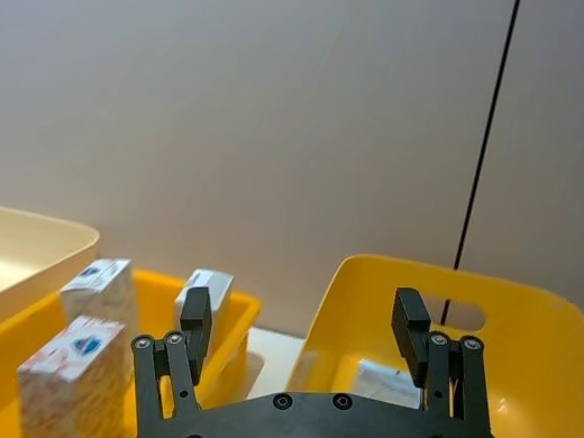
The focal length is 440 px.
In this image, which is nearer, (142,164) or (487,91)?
(487,91)

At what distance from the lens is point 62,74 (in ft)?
1.576

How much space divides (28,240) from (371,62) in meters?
0.462

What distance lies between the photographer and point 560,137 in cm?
38.4

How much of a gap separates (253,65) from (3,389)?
352 millimetres

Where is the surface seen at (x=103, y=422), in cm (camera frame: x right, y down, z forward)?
(-12.5, 13.6, 29.0)

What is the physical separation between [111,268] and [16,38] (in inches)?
12.38

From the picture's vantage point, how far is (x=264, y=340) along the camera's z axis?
48.6 cm

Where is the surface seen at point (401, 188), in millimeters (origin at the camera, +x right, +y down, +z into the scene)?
(105, -30, 429)

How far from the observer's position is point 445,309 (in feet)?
1.492

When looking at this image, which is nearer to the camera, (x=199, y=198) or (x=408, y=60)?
(x=408, y=60)

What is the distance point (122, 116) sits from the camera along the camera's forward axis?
477mm

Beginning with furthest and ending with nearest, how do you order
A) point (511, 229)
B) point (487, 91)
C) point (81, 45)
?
point (81, 45) → point (511, 229) → point (487, 91)

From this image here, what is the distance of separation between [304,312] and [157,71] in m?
0.303

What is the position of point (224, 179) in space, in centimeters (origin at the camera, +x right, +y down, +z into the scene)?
(-7.3, -4.3, 46.9)

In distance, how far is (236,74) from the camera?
17.09 inches

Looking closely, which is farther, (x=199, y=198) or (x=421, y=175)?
(x=199, y=198)

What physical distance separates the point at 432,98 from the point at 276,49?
0.152 m

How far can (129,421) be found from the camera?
34.6 cm

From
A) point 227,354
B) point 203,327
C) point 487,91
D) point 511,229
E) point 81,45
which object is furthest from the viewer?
point 81,45

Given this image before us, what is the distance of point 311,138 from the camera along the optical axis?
0.435 m

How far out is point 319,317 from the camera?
0.325 m

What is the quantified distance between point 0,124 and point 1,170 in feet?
0.194
